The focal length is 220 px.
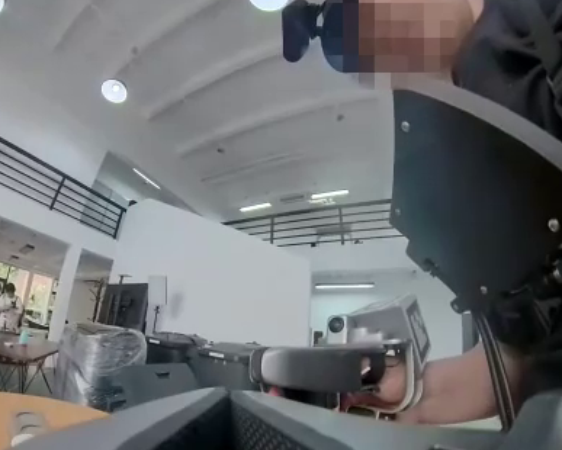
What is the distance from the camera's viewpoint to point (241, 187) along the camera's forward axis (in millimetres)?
8990

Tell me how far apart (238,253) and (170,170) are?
18.149 ft

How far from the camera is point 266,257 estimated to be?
133.89 inches

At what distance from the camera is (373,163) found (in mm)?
7448

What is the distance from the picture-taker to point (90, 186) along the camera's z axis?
4.54 metres

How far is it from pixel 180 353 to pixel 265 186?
24.620 ft

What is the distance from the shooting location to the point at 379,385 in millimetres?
170

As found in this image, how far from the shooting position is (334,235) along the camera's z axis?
573.4 cm

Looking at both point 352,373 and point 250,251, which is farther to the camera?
point 250,251

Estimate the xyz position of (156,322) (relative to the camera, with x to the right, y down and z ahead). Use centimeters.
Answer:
(-212.9, 165.0, 308.8)

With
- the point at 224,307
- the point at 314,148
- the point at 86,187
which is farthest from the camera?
the point at 314,148

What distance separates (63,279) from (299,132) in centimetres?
754.5

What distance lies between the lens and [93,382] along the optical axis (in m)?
1.02

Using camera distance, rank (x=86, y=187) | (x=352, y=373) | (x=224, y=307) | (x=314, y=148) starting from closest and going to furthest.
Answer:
(x=352, y=373)
(x=224, y=307)
(x=86, y=187)
(x=314, y=148)

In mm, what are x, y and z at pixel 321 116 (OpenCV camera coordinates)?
(1220, -3102, 6347)

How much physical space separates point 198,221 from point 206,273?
1.19 m

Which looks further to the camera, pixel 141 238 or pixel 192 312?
pixel 141 238

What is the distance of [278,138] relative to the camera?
705.2 cm

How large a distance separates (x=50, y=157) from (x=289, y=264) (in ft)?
19.76

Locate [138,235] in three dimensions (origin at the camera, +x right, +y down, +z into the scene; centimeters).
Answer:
(-345.6, 14.2, 467.3)

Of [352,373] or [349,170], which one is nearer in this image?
[352,373]

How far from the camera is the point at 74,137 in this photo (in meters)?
4.20

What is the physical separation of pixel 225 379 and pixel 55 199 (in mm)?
5523
